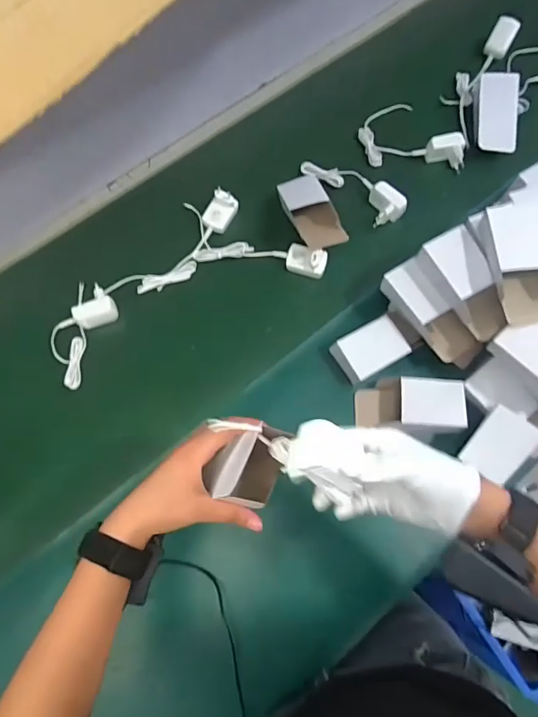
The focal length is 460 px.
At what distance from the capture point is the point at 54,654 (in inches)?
12.81

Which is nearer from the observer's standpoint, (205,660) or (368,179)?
(205,660)

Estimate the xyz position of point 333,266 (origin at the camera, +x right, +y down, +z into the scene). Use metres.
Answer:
(0.108, -0.154, 0.768)

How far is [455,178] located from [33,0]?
0.699 meters

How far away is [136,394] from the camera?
2.594 ft

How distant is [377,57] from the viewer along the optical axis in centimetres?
89.9

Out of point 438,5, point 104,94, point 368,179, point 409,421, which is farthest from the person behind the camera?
point 438,5

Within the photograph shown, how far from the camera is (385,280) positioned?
642 mm

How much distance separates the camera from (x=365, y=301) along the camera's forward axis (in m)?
0.731

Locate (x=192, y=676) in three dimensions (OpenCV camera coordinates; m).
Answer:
(-0.109, 0.452, 0.655)

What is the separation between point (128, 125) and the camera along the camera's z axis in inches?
29.50

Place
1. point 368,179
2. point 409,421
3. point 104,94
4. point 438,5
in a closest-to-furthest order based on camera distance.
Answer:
1. point 409,421
2. point 104,94
3. point 368,179
4. point 438,5

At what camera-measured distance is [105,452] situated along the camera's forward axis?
0.757 metres

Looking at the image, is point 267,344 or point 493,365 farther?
point 267,344

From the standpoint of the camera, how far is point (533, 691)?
2.814 ft

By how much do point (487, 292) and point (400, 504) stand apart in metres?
0.355

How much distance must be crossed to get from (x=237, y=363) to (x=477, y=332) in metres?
0.396

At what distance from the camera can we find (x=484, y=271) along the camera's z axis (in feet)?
1.956

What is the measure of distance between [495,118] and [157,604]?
0.962m

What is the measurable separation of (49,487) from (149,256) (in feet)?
1.340

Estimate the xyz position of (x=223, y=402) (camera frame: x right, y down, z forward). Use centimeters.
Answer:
(-8.1, 7.9, 82.0)

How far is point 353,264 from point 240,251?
18.8cm
